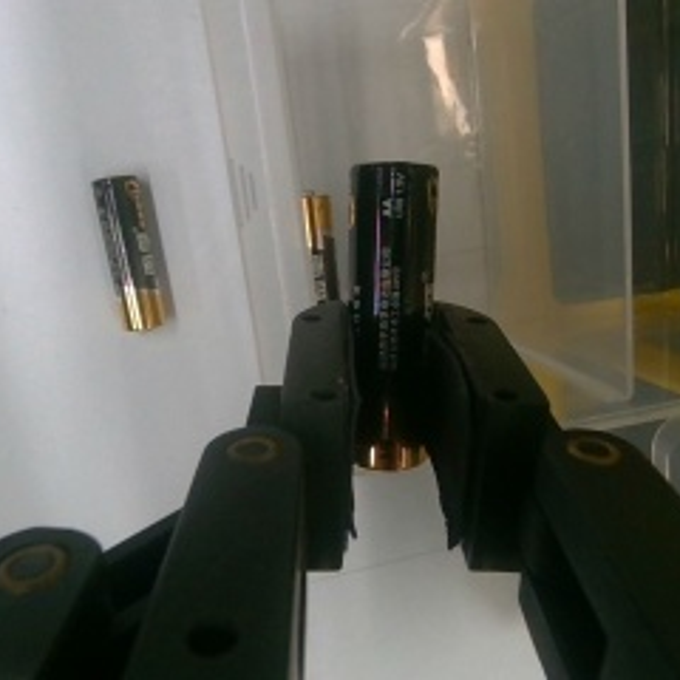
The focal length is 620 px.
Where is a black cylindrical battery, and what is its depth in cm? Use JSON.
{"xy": [392, 230], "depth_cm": 10.0}
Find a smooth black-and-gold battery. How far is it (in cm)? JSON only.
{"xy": [128, 236], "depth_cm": 19.3}
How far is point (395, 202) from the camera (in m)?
0.098
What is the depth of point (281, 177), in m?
0.211
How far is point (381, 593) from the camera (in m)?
0.253
